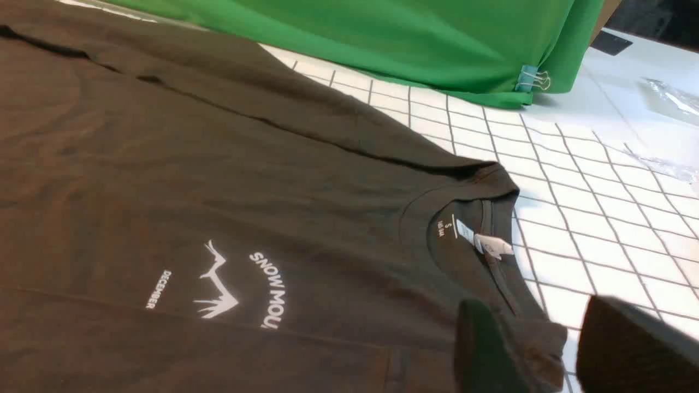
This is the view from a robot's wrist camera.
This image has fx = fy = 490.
camera depth of the collar	16.5 inches
